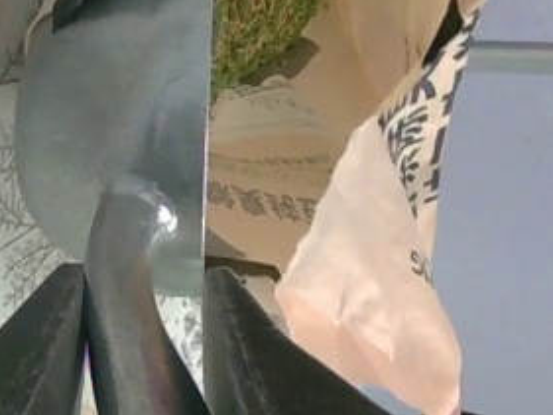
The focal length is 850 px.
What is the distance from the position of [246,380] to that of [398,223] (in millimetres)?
128

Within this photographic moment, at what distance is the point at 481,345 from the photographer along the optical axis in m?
0.834

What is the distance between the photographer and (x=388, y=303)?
21.1 centimetres

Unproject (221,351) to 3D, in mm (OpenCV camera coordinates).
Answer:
(-7, 18, 109)

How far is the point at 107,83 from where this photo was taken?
0.154m

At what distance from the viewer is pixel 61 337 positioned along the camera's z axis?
0.107 m

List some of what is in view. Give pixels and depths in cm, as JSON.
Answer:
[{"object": "scoop", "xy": [117, 105], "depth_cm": 15.4}]

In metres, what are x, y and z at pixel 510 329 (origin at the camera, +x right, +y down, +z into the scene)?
(0.211, 0.111, 0.821)

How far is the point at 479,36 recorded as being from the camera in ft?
2.476

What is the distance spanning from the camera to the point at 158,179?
15.4 cm

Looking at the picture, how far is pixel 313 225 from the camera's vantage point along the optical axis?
19.6 cm

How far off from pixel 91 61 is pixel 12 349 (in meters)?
0.073

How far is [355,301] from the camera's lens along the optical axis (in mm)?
205
